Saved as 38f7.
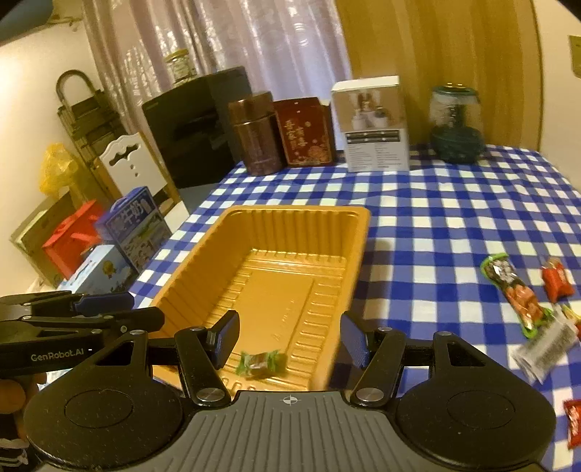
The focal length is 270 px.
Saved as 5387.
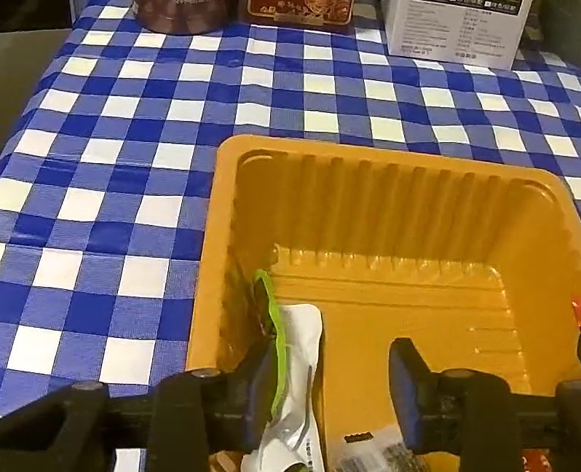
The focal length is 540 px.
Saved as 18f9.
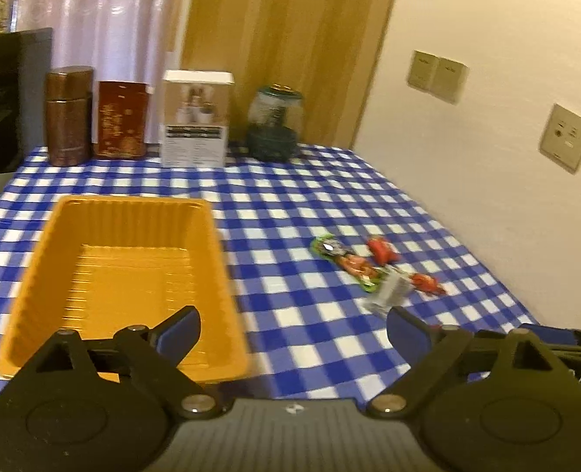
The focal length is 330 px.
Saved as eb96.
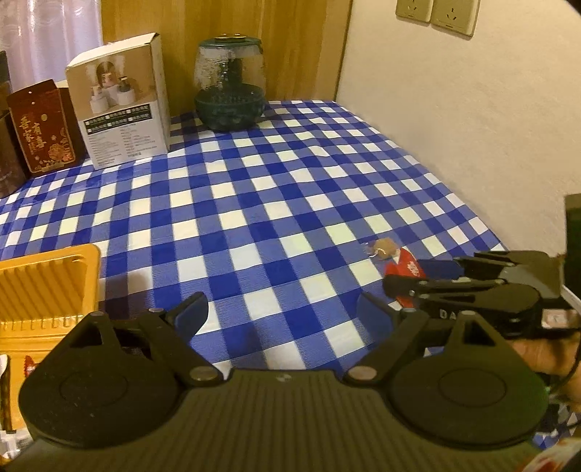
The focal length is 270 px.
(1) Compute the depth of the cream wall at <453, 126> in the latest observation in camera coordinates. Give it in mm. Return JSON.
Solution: {"answer_mm": 353}
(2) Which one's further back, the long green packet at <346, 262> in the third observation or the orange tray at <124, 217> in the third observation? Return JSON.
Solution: {"answer": "long green packet"}
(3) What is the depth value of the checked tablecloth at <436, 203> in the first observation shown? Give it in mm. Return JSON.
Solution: {"answer_mm": 405}
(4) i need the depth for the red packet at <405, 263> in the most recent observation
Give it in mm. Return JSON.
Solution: {"answer_mm": 238}
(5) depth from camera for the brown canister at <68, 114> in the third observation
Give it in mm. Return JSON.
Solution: {"answer_mm": 499}
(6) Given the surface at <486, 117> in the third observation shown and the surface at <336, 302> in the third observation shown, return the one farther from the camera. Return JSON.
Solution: {"answer": "surface at <486, 117> in the third observation shown"}
